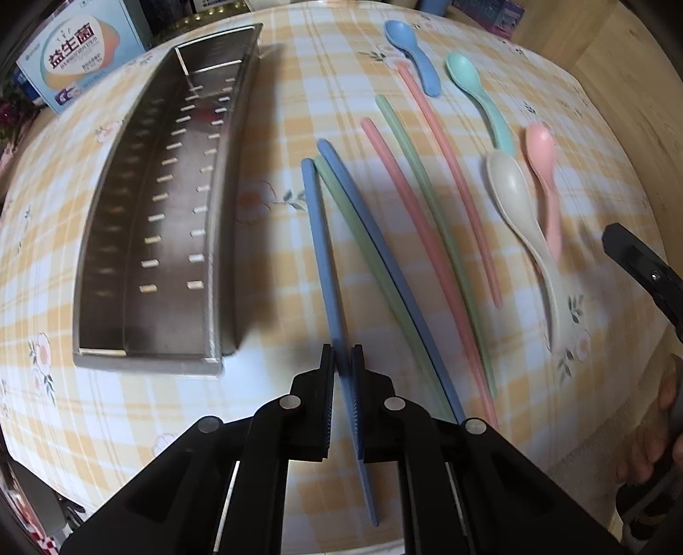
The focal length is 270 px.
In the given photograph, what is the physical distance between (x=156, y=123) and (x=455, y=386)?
0.977ft

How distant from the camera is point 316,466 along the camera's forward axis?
11.5cm

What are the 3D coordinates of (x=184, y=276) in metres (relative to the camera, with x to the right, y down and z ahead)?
(-0.091, -0.001, 0.134)

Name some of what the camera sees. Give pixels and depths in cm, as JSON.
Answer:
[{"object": "checked desk", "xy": [274, 110], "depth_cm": 16.8}, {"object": "steel tray", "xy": [145, 220], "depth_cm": 14.0}, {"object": "green chopstick", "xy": [377, 267], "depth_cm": 14.2}, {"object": "blue chopstick", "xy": [321, 239], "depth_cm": 14.3}]

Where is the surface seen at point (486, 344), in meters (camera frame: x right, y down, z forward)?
(0.085, 0.039, 0.136)

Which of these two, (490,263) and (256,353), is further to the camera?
(490,263)

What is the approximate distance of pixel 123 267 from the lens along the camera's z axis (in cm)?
13.0

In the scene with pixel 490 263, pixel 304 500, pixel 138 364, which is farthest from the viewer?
pixel 490 263

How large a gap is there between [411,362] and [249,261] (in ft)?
0.34

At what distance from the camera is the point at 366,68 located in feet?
0.62

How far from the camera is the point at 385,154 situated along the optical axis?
16.2 centimetres

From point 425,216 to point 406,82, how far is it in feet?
0.47

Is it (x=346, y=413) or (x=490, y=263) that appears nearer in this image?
(x=346, y=413)

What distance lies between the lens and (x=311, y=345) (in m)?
0.13

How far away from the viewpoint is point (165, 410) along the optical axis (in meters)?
0.12

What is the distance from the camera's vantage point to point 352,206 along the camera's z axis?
0.493ft

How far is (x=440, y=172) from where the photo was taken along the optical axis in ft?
0.53

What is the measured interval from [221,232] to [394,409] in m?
0.10
